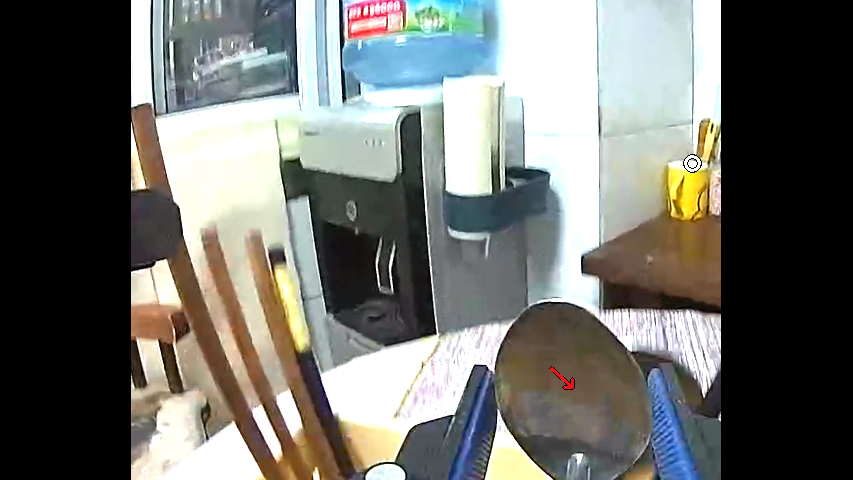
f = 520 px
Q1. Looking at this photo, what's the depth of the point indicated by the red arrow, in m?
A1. 0.117 m

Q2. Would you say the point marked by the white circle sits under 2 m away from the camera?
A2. Yep

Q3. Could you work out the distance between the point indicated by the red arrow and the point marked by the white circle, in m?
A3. 0.987 m

